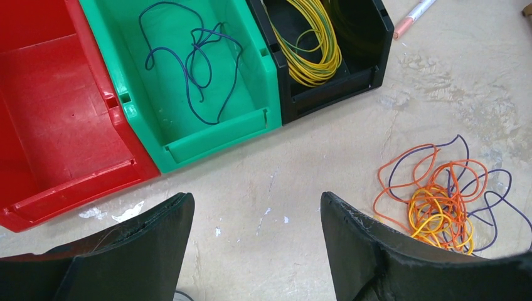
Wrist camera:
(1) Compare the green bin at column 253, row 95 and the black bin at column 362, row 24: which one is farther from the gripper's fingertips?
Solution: the black bin
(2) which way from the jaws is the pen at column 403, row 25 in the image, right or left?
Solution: right
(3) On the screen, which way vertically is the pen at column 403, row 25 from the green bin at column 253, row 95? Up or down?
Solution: up
